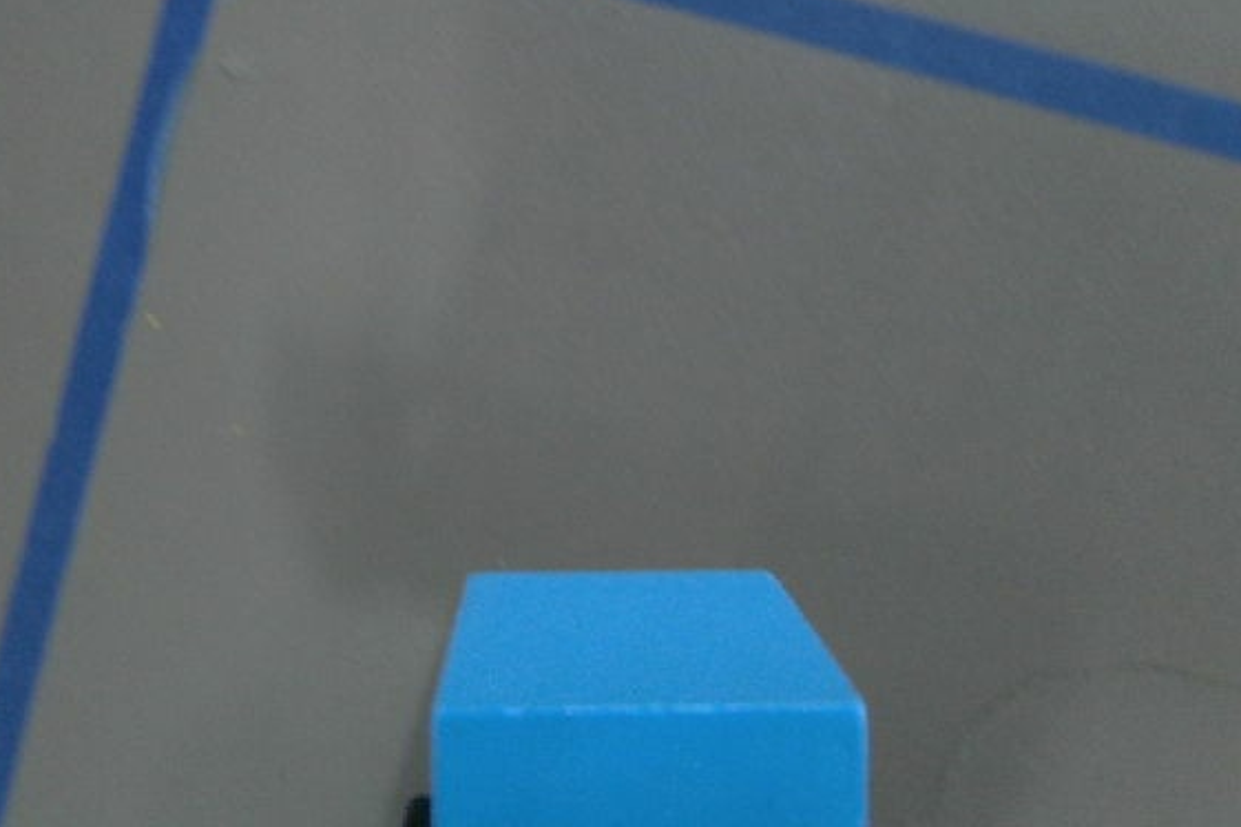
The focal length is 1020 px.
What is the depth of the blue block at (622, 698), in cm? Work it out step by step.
True size ≈ 4.7 cm
Edges: (436, 698), (859, 698)
Apparent size = 859 − 436 = 423 px
Distance from the camera = focal length × true size ÷ apparent size = 1020 × 4.7 ÷ 423 = 11.3 cm
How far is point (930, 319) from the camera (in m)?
0.19
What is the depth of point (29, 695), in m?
0.21
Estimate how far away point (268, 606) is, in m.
0.20
